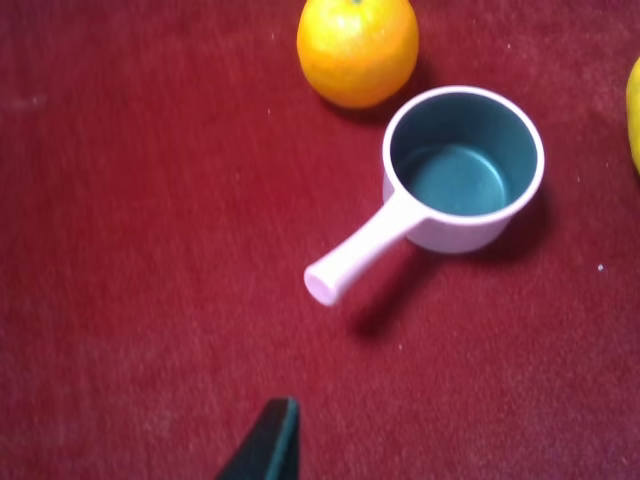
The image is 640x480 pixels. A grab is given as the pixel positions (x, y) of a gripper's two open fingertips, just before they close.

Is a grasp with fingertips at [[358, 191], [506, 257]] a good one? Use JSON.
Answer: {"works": true}

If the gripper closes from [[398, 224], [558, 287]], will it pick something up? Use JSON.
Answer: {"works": false, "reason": "finger_hits_object"}

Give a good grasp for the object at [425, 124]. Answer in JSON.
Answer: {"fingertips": [[367, 179], [521, 234]]}

